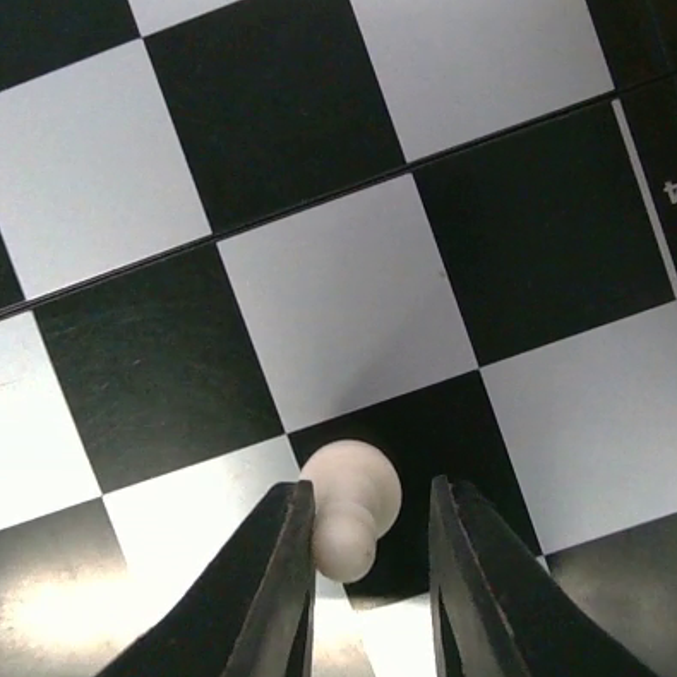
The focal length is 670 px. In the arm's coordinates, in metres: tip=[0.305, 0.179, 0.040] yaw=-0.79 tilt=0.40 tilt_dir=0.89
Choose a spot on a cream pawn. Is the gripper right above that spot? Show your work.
Cream pawn: pixel (360, 470)
Going straight down, the gripper lands at: (371, 522)
Error right in the picture: about -0.001 m
Error up in the picture: about 0.007 m
Picture right, in the arm's axes = (cos(yaw), sin(yaw)) = (cos(-0.79), sin(-0.79)) = (0.704, -0.710)
Picture up, in the arm's axes = (-sin(yaw), cos(yaw)) = (0.710, 0.704)
Move = error right * picture right + error up * picture up = -0.001 * (0.704, -0.710) + 0.007 * (0.710, 0.704) = (0.004, 0.006) m
New position = tip + move = (0.305, 0.179) + (0.004, 0.006) = (0.309, 0.185) m
Length of the move = sqrt(0.004^2 + 0.006^2) = 0.007 m
Lined up (within 0.02 m)? 0.007 < 0.02, so yes
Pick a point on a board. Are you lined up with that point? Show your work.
Board: pixel (331, 41)
Going straight down, the gripper lands at: (371, 522)
Error right in the picture: about -0.006 m
Error up in the picture: about 0.071 m
Picture right, in the arm's axes = (cos(yaw), sin(yaw)) = (cos(-0.79), sin(-0.79)) = (0.704, -0.710)
Picture up, in the arm's axes = (-sin(yaw), cos(yaw)) = (0.710, 0.704)
Move = error right * picture right + error up * picture up = -0.006 * (0.704, -0.710) + 0.071 * (0.710, 0.704) = (0.046, 0.054) m
New position = tip + move = (0.305, 0.179) + (0.046, 0.054) = (0.351, 0.233) m
Length of the move = sqrt(0.046^2 + 0.054^2) = 0.071 m
Lined up (within 0.02 m)? 0.071 >= 0.02, so no
